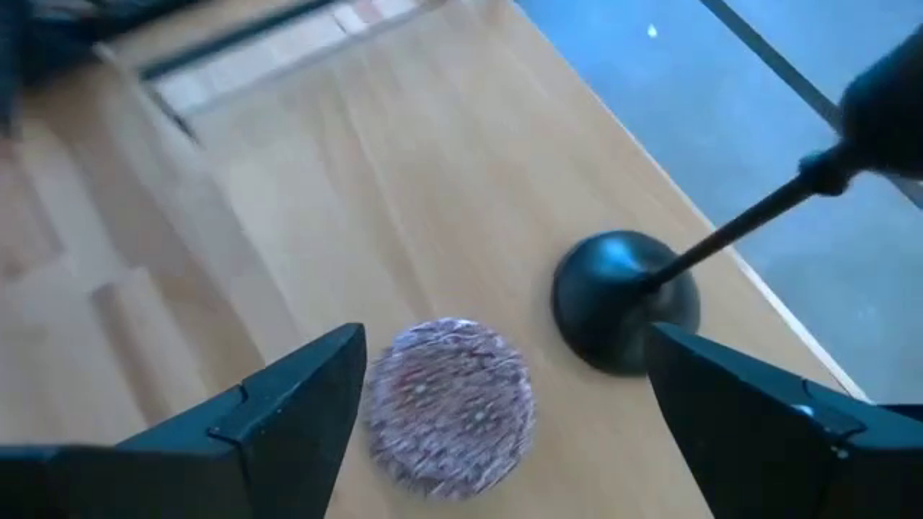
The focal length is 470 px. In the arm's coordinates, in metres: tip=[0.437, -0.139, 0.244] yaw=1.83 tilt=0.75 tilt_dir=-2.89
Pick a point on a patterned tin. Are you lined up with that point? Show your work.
Patterned tin: at (449, 389)
Going straight down, the gripper lands at: (499, 377)
Offset right in the image ≈ -0.018 m
Offset up in the image ≈ -0.004 m
Image right, in the arm's axes = (cos(yaw), sin(yaw)) = (cos(1.83), sin(1.83)) = (-0.256, 0.967)
Image up, in the arm's axes = (-sin(yaw), cos(yaw)) = (-0.967, -0.256)
Move = offset right × image right + offset up × image up = -0.018 × (-0.256, 0.967) + (-0.004) × (-0.967, -0.256) = (0.008, -0.016) m
New position = tip + move = (0.437, -0.139) + (0.008, -0.016) = (0.445, -0.155) m
Length of the move = √(0.008² + (-0.016)²) = 0.018 m
Lined up (within 0.02 m)? 0.018 < 0.02, so yes
